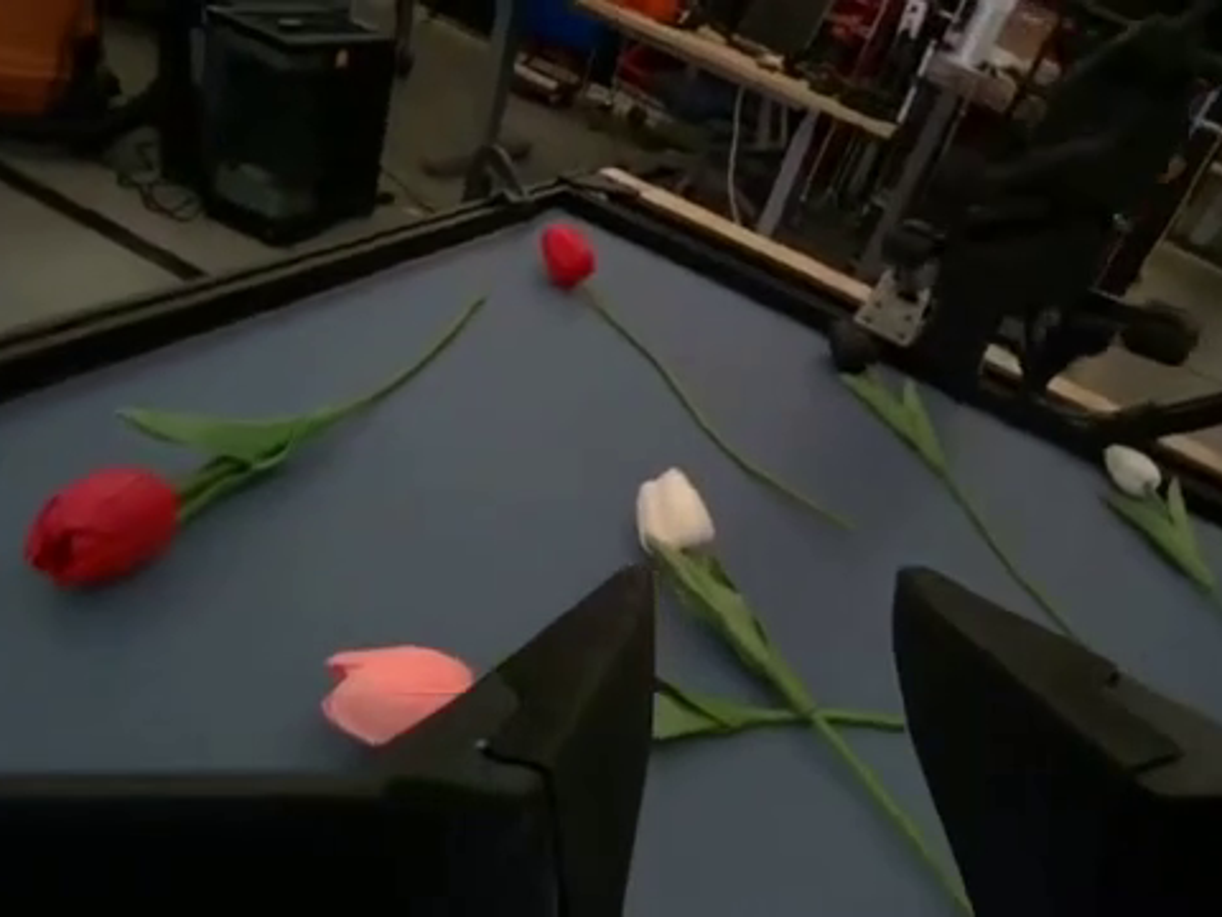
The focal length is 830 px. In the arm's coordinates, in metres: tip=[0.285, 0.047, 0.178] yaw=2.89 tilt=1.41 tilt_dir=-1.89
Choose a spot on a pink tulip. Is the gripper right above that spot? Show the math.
Pink tulip: at (395, 694)
Spot straight below the gripper: below the picture
Gap right in the picture ≈ -0.058 m
Gap up in the picture ≈ 0.103 m
Picture right, in the arm's axes = (cos(yaw), sin(yaw)) = (cos(2.89), sin(2.89)) = (-0.969, 0.249)
Picture up, in the arm's axes = (-sin(yaw), cos(yaw)) = (-0.249, -0.969)
Move = gap right × picture right + gap up × picture up = -0.058 × (-0.969, 0.249) + 0.103 × (-0.249, -0.969) = (0.031, -0.114) m
New position = tip + move = (0.285, 0.047) + (0.031, -0.114) = (0.316, -0.067) m
Length of the move = √(0.031² + (-0.114)²) = 0.118 m
Lined up (within 0.02 m)? 0.118 ≥ 0.02, so no
